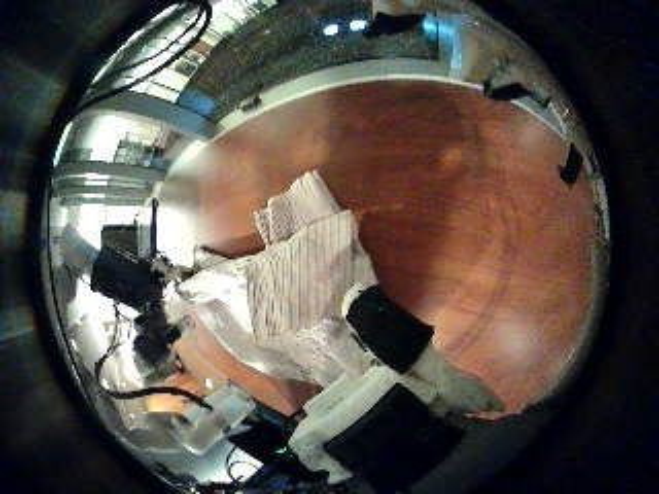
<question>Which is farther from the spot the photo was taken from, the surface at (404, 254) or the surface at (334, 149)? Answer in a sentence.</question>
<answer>Comparing how far the surface at (404, 254) and the surface at (334, 149) are from the camera, the farther is the surface at (334, 149).</answer>
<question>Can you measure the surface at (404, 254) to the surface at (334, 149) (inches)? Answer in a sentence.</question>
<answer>A straight line from the surface at (404, 254) to the surface at (334, 149) would be 6 in long.</answer>
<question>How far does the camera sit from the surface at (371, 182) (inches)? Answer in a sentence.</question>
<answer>The surface at (371, 182) lies at roughly 6 in from the camera.</answer>
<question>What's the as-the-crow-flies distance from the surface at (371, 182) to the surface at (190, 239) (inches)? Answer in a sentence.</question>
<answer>distance from the surface at (371, 182) to the surface at (190, 239) is roughly 17 in</answer>
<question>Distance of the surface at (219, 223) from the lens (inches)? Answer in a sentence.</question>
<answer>The surface at (219, 223) lies at roughly 10 in from the camera.</answer>
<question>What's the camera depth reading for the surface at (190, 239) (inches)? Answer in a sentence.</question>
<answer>The camera is separated from the surface at (190, 239) by 12 in.</answer>
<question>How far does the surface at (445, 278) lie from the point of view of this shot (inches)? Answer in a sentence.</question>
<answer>Measured from the camera, the surface at (445, 278) is 5 in away.</answer>
